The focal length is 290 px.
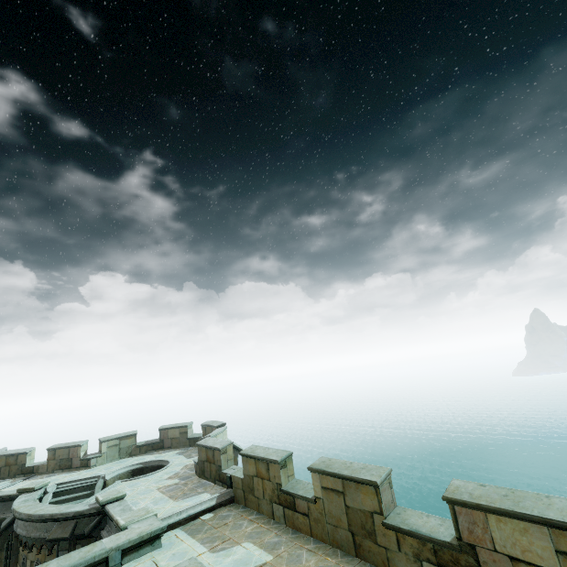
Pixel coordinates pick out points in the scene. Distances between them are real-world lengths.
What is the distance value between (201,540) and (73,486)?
11.2 meters

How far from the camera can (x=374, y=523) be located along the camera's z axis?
6.83 m

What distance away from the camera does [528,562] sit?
4.79 meters

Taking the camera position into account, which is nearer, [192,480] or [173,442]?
[192,480]

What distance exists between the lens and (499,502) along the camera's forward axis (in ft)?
17.1

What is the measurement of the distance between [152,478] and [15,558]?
225 inches

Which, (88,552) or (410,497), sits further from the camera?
(410,497)

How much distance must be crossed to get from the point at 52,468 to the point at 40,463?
120 centimetres

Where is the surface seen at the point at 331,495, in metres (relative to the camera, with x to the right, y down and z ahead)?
(1.26, 5.72, 7.81)

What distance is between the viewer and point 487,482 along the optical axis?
66.5 m

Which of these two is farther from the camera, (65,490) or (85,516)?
(65,490)

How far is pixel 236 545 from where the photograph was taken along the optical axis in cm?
827

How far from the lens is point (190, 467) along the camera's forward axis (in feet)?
50.0

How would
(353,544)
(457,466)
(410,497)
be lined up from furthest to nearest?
1. (457,466)
2. (410,497)
3. (353,544)

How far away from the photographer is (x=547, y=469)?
214 ft

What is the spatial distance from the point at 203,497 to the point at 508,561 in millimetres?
9802

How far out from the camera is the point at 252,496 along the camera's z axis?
10.3 m

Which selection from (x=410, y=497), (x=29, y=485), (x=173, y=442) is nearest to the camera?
(x=29, y=485)

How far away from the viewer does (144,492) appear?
1248cm

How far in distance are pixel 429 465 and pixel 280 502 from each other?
284 feet

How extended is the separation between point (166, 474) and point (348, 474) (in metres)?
11.6

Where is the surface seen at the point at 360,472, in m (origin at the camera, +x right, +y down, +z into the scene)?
(1.93, 4.83, 7.41)

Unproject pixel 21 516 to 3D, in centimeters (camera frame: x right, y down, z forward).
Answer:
(-1054, 945, 1154)
